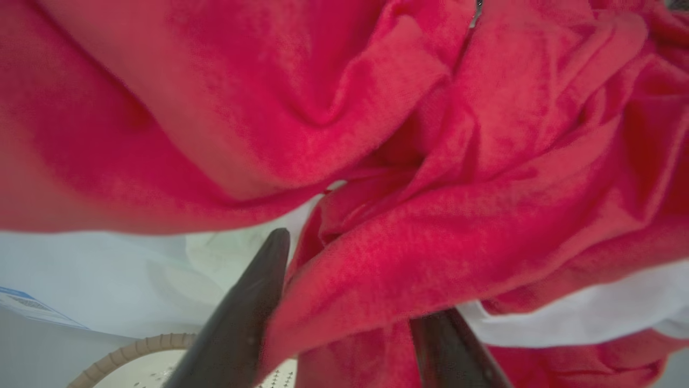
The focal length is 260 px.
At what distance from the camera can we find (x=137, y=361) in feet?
0.568
